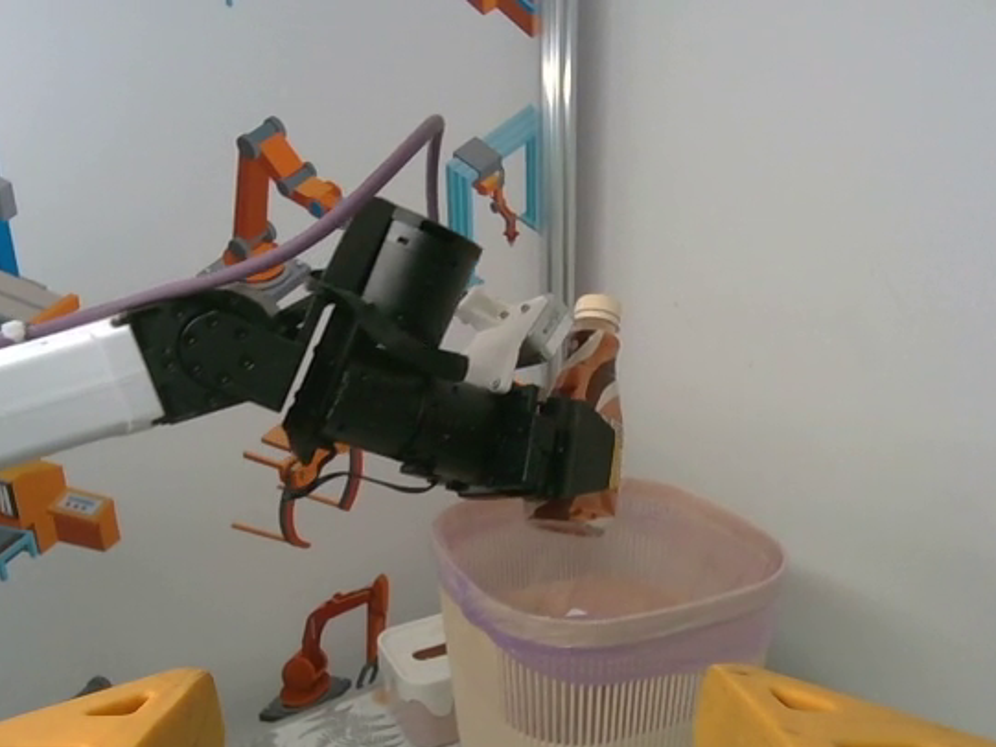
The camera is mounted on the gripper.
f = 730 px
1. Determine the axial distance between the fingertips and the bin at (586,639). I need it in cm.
About 28.9 centimetres.
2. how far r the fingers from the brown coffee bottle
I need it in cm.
About 38.9 centimetres.
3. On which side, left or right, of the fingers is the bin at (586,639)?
Right.
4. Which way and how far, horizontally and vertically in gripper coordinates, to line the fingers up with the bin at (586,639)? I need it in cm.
8.3 centimetres right and 24.6 centimetres down.
